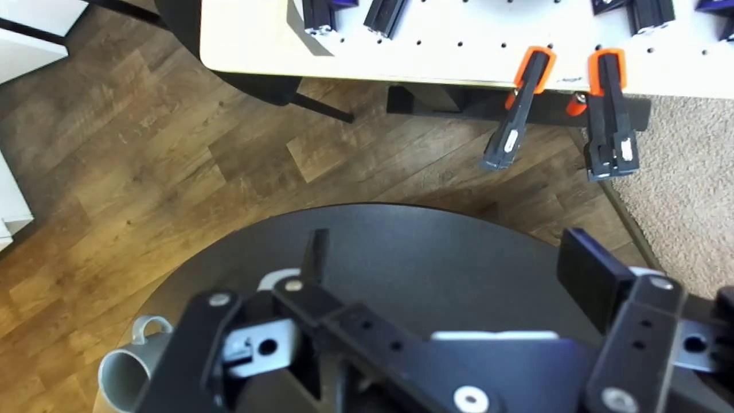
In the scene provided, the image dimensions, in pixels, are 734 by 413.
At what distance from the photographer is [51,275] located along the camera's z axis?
1.801 m

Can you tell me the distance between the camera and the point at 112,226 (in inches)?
66.04

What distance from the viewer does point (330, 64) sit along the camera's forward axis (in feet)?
1.464

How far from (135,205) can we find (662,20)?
68.22 inches

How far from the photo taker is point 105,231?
5.551ft

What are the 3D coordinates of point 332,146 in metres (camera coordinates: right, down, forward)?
(-0.118, -0.202, 1.380)

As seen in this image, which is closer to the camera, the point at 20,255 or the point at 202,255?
the point at 202,255

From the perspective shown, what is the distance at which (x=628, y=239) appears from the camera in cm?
116.3

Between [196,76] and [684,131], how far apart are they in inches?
59.50

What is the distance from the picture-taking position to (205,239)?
1.557 metres

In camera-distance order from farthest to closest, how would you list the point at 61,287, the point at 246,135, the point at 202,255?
the point at 61,287, the point at 246,135, the point at 202,255

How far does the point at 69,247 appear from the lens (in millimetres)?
1757

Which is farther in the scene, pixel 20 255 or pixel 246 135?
pixel 20 255

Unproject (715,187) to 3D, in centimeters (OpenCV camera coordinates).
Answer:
(88.7, -5.2, 107.7)

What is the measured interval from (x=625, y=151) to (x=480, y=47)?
15.9 centimetres

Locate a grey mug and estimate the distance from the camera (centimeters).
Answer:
(151,349), 57.2 centimeters

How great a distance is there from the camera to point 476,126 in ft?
4.072

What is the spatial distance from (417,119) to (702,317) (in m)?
1.217
